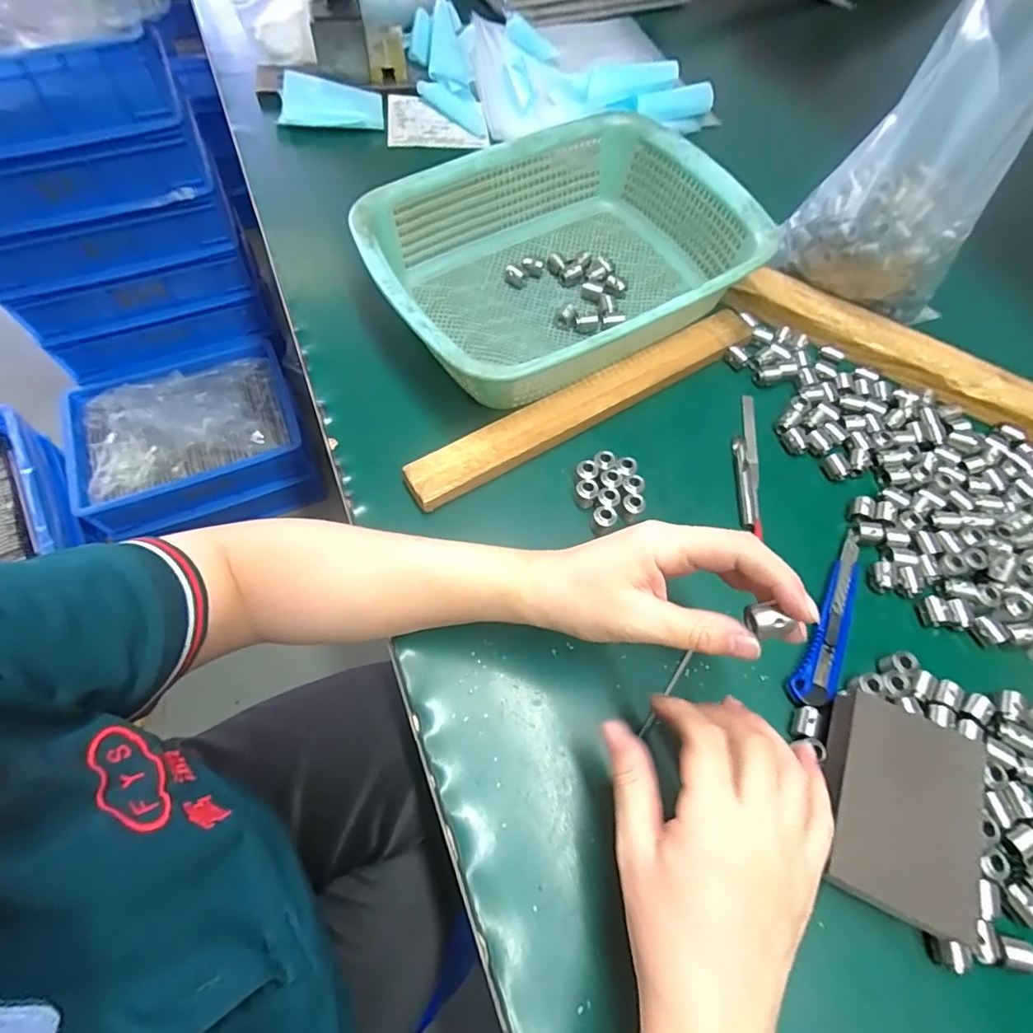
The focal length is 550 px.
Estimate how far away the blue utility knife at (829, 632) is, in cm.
36.4
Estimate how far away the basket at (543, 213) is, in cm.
45.1
